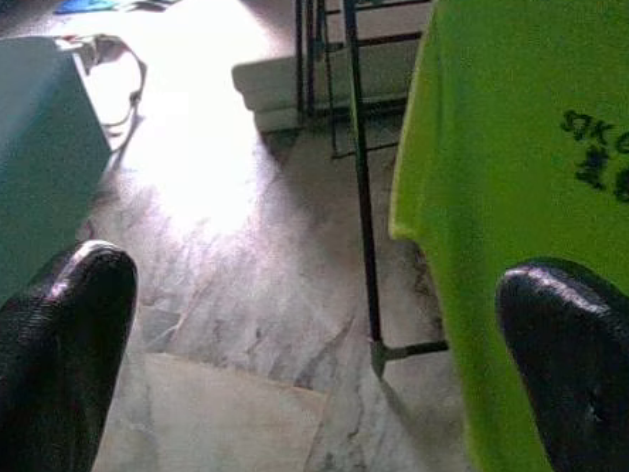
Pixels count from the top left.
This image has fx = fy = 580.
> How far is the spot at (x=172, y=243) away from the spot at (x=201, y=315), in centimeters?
~22.9 cm
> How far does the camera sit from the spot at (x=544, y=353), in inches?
~3.5 in
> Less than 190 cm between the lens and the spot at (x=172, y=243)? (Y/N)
Y
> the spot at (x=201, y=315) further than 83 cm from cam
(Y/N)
Y
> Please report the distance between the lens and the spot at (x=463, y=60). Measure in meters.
~0.401 m
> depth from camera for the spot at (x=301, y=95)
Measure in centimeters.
~142.3 cm
